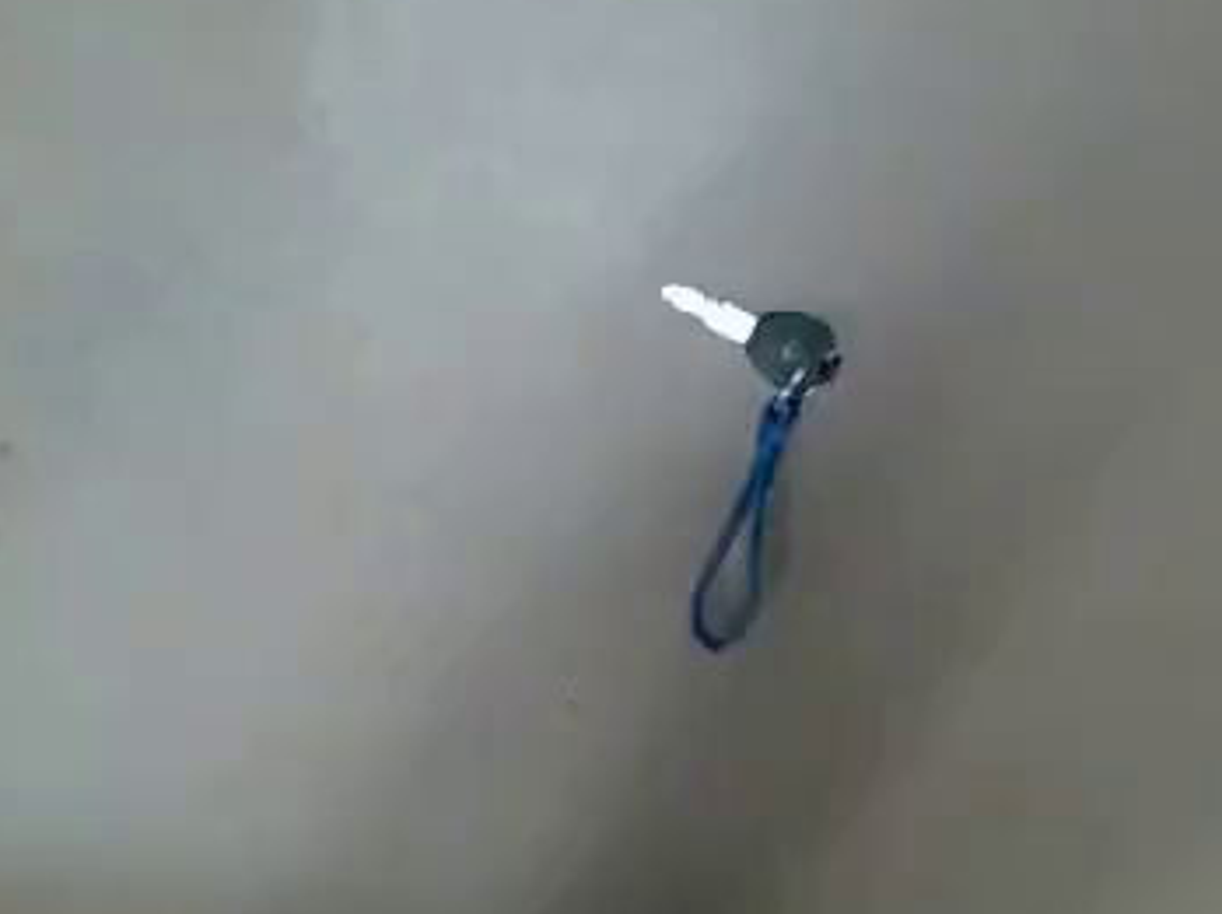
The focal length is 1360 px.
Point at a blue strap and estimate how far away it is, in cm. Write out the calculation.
Position in the image: (747, 516)
Edge pixels: (713, 650), (779, 389)
Apparent size = sqrt((779 - 713)^2 + (650 - 389)^2) = 269 px
Real size: about 10.1 cm
Distance = focal length * real size / apparent size = 1360 * 10.1 / 269 = 51.1 cm
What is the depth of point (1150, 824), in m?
0.532
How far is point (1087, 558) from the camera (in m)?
0.506
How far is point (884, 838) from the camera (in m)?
0.529
